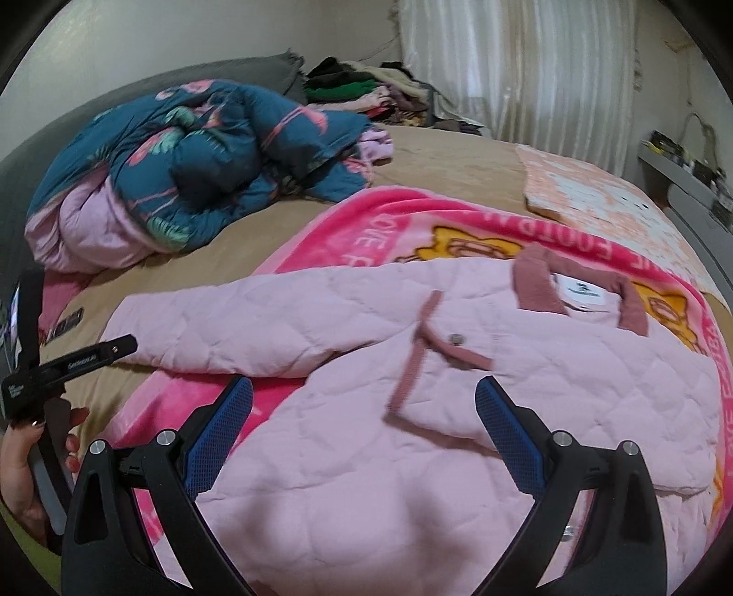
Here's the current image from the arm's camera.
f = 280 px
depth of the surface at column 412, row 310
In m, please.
Around 0.309 metres.
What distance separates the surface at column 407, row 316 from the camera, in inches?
That's 11.9 inches.
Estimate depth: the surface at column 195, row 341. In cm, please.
Its depth is about 28.4 centimetres.
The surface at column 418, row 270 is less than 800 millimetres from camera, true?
yes
